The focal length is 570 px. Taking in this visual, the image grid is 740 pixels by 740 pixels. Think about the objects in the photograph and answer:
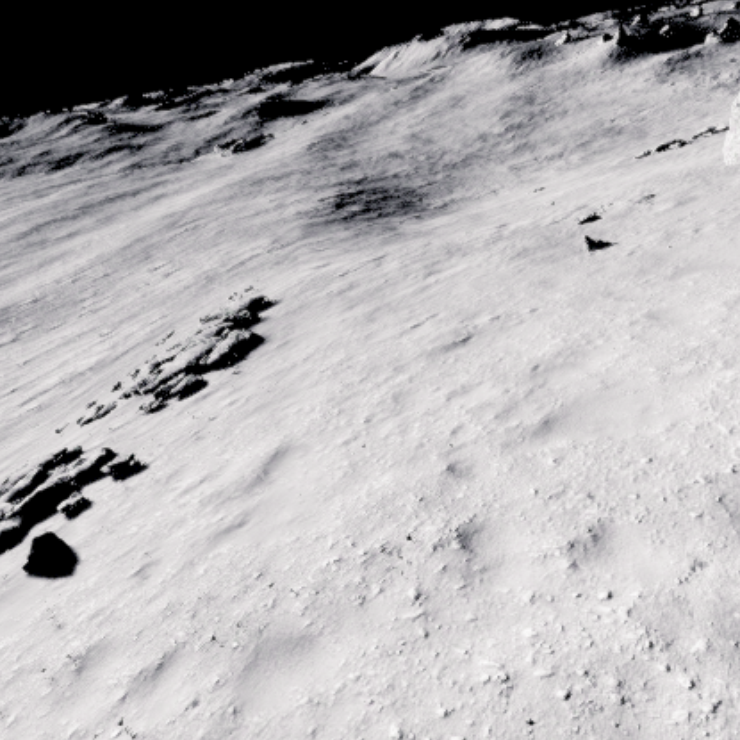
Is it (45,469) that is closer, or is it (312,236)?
(45,469)

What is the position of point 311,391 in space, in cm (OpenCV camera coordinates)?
(-122, 42, 1122)

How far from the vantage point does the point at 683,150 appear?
3257 centimetres

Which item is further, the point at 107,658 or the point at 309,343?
the point at 309,343

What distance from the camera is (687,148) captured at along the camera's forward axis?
33.0 meters

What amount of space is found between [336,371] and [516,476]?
5982 mm

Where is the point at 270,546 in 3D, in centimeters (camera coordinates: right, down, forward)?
(-120, 208, 663)

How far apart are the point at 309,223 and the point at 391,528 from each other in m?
35.8

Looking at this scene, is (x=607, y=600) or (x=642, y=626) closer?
(x=642, y=626)

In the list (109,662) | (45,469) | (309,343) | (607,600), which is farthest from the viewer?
(309,343)

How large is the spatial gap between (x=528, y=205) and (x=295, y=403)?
943 inches

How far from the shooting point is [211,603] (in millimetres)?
6004

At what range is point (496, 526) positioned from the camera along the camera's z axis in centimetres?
579

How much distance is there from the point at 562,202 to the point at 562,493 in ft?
79.7

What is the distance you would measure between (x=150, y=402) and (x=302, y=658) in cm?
1087

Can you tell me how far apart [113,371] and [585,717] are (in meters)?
22.8

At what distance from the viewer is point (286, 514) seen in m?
7.20

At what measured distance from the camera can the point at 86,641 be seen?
6.16 m

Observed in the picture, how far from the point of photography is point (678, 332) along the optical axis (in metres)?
8.78

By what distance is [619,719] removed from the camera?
3736 millimetres

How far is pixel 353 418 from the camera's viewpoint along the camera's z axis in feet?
31.0

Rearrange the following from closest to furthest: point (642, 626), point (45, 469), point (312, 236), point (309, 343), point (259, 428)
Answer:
point (642, 626) < point (259, 428) < point (45, 469) < point (309, 343) < point (312, 236)

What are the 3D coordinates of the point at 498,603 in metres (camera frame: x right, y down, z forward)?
(1.01, 1.91, 4.85)
